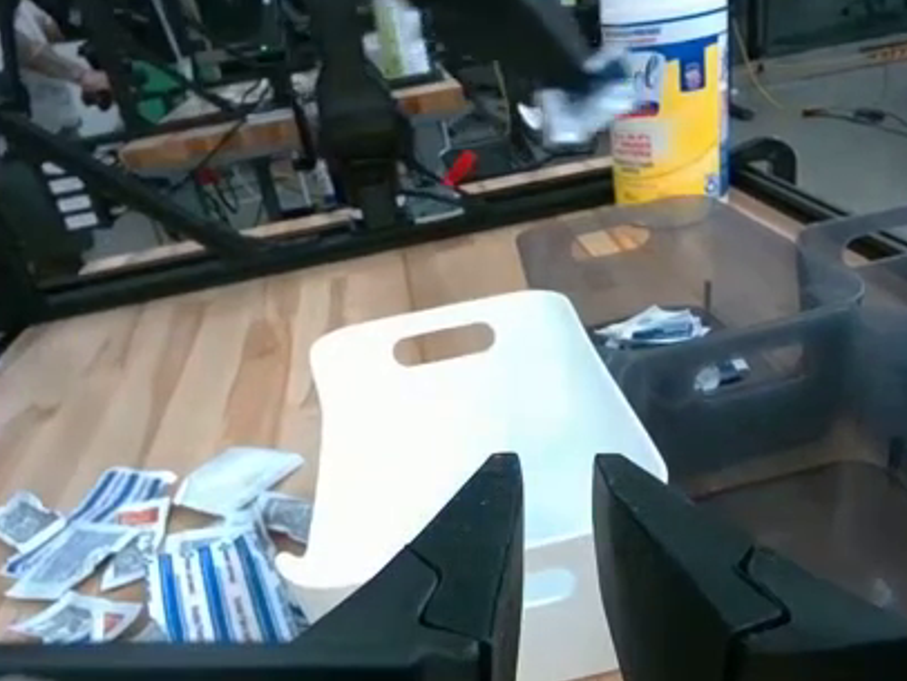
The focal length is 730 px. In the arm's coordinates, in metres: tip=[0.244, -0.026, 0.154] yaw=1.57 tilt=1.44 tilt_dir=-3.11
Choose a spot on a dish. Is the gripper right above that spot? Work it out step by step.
Dish: pixel (465, 420)
Spot straight below the gripper: below the picture
Offset right in the picture ≈ -0.064 m
Offset up in the picture ≈ 0.270 m
Picture right, in the arm's axes = (cos(yaw), sin(yaw)) = (cos(1.57), sin(1.57)) = (0.001, 1.000)
Picture up, in the arm's axes = (-sin(yaw), cos(yaw)) = (-1.000, 0.001)
Move = offset right × picture right + offset up × picture up = -0.064 × (0.001, 1.000) + 0.270 × (-1.000, 0.001) = (-0.270, -0.064) m
Target = tip + move = (0.244, -0.026) + (-0.270, -0.064) = (-0.026, -0.090) m
Length of the move = √((-0.270)² + (-0.064)²) = 0.277 m
Lined up (within 0.02 m)? 0.277 ≥ 0.02, so no
